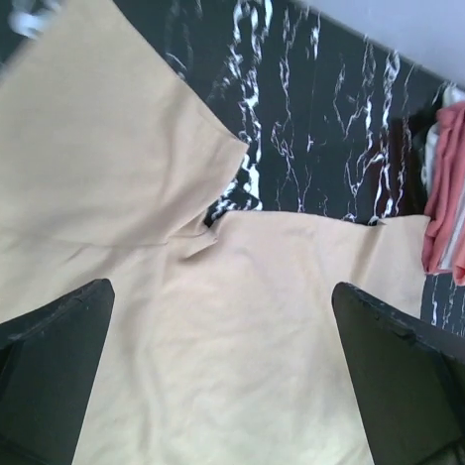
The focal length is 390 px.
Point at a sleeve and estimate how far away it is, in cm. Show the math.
Pixel: (85, 146)
Endpoints: (20, 232), (169, 68)
Apparent size = sqrt((169 - 20)**2 + (232 - 68)**2) = 222 px
True size ~ 16.6 cm
Depth = focal length * true size / apparent size = 390 * 16.6 / 222 = 29.2 cm
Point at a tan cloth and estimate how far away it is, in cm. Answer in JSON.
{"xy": [81, 173], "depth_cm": 27.4}
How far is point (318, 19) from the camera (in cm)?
38.6
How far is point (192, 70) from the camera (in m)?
0.32
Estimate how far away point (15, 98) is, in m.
0.25
